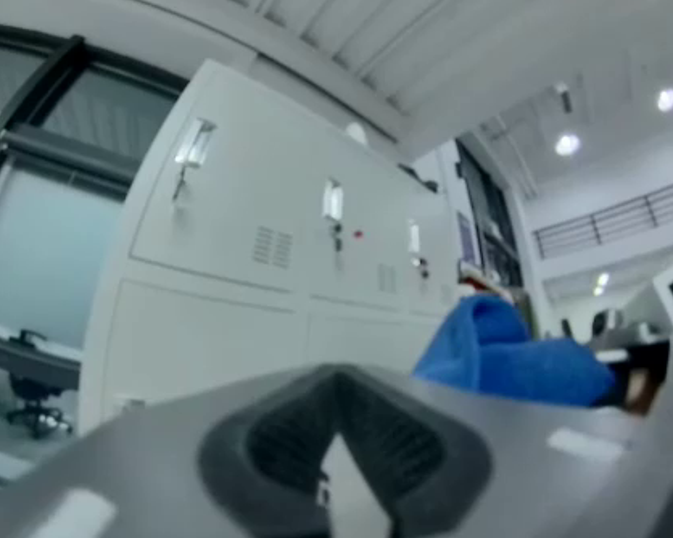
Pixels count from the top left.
Operator: Of the two, the point at (464, 131) and the lockers at (235, 268), which one is farther back?
Robot: the point at (464, 131)
Operator: Of the two, the point at (504, 177) and the point at (488, 60), which one is farther back?
Robot: the point at (504, 177)
Operator: Of the two, the point at (264, 144) and the point at (356, 216), which one is farther back?
Robot: the point at (356, 216)
Operator: Of the two, the point at (334, 47) and the point at (474, 134), which one is farther back?
Robot: the point at (474, 134)
